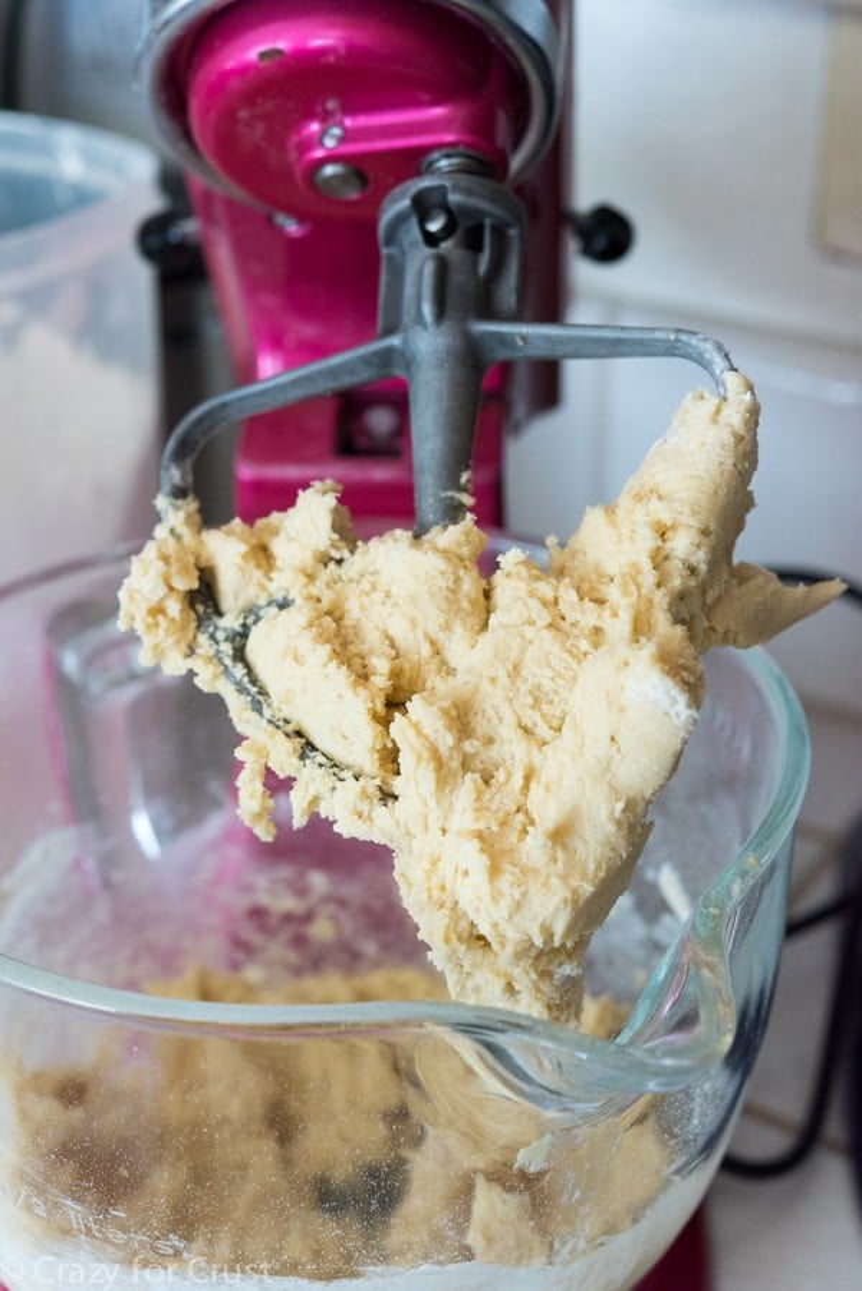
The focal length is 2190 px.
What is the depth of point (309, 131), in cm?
55.7
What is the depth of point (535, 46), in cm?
54.5
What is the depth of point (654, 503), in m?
0.50
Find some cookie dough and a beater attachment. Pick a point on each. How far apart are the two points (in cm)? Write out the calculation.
Cookie dough: at (477, 688), depth ≈ 50.0 cm
Beater attachment: at (436, 338), depth ≈ 51.8 cm
Offset in the image plane ≈ 8.3 cm
Depth offset = 51.8 - 50.0 = 1.8 cm
Total distance = √(offset in the image plane² + depth offset²) = √(8.3² + 1.8²) = 8.5 cm
